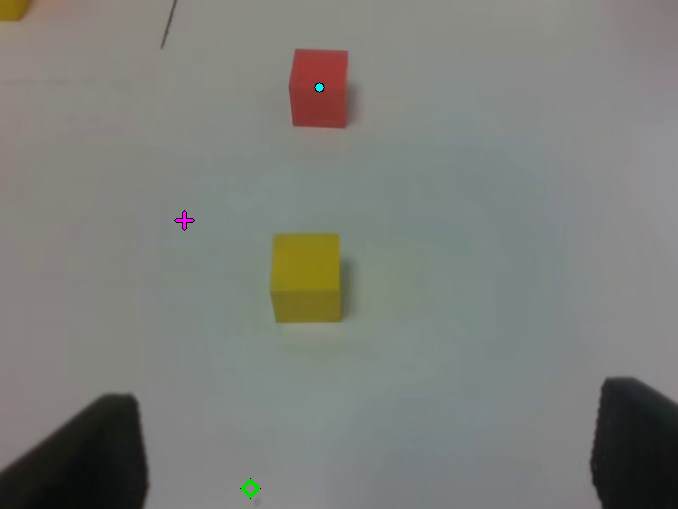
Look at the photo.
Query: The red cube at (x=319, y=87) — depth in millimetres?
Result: 452mm
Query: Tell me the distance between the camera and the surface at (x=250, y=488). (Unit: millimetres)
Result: 328mm
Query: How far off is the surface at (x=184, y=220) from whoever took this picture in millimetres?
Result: 430mm
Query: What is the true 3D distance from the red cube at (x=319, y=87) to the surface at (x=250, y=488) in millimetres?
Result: 267mm
